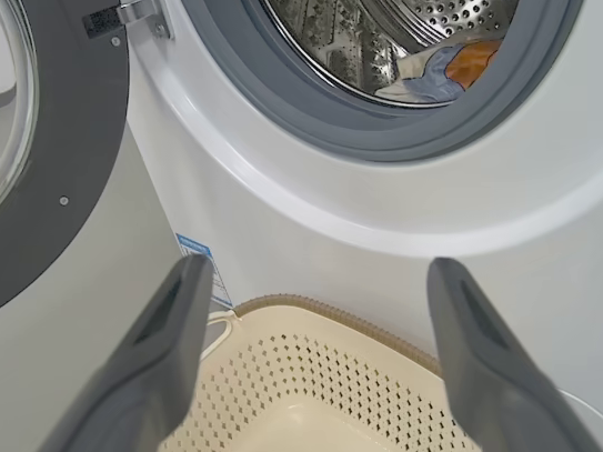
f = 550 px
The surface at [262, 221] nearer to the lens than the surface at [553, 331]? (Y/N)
N
